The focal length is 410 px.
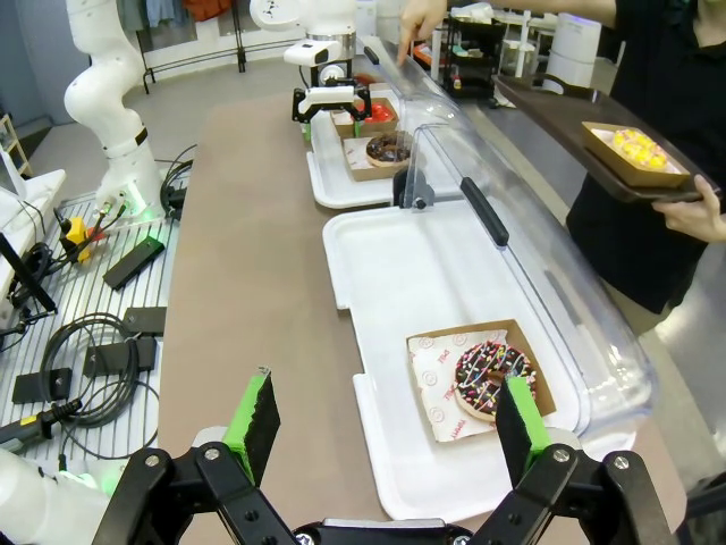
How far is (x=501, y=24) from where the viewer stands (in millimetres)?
2374

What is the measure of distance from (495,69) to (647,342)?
2.23 meters

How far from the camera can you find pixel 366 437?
399 mm

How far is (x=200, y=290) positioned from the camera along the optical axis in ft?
1.86

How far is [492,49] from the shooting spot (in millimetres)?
2544

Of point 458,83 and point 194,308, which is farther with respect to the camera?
point 458,83

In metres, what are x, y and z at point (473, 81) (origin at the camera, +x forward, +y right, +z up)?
(2.802, 0.838, 1.521)

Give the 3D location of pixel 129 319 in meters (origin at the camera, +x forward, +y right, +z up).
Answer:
(0.695, -0.444, -0.073)

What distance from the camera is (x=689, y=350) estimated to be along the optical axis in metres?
1.43

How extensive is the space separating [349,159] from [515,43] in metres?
2.62

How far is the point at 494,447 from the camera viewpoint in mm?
405

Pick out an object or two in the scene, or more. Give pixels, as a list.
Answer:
- sprinkled chocolate donut (494, 376)

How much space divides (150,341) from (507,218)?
2.030ft

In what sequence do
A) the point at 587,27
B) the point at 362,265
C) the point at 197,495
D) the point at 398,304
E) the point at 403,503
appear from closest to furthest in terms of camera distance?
1. the point at 197,495
2. the point at 403,503
3. the point at 398,304
4. the point at 362,265
5. the point at 587,27

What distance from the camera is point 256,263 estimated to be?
0.60m

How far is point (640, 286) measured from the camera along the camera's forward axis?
607 mm

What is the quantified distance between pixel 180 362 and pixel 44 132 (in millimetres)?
4482

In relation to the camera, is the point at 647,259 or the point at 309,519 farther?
the point at 647,259
